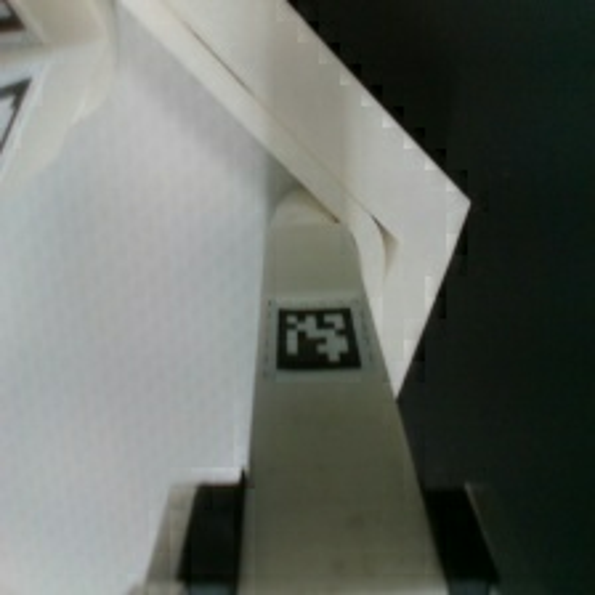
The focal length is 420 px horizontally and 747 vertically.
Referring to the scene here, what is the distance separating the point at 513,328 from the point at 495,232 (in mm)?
30

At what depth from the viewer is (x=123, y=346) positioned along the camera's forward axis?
0.625 ft

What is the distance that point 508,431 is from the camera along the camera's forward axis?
8.37 inches

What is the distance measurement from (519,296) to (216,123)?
0.146 m

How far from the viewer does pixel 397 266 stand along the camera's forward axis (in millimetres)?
163

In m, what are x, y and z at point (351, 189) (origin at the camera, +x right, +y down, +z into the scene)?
(0.019, -0.022, 0.157)

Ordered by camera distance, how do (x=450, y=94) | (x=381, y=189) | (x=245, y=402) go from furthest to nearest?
(x=245, y=402), (x=450, y=94), (x=381, y=189)

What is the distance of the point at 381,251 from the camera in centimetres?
16.1

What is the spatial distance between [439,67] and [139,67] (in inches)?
4.84

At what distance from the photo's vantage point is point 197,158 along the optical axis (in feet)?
0.579

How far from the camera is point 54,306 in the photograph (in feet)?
0.606

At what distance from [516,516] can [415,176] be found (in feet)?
0.436

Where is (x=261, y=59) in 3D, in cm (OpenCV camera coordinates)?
(-1.4, -4.6, 14.6)

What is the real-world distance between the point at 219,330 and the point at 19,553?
11.9 centimetres

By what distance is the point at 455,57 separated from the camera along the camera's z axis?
17.6cm

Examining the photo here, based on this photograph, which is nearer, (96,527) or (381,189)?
(381,189)

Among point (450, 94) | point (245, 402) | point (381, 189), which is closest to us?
point (381, 189)

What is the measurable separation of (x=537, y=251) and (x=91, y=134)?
0.198 m

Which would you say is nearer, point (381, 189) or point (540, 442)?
point (381, 189)

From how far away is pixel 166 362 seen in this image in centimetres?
19.3

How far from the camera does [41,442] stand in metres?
0.196

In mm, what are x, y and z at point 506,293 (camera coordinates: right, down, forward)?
(96, 0, 198)
